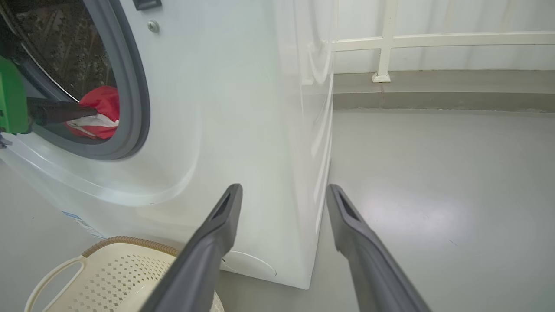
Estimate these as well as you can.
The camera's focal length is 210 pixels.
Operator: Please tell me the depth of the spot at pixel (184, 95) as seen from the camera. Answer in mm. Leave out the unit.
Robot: 182
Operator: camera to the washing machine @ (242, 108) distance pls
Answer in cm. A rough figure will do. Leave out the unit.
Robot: 15
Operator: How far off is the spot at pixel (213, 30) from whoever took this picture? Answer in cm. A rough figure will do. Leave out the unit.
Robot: 12
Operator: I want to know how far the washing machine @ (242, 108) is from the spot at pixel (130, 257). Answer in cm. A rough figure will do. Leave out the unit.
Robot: 41
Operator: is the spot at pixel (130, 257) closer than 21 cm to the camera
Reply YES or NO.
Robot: NO
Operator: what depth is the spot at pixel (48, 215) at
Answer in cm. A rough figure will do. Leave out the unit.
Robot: 67
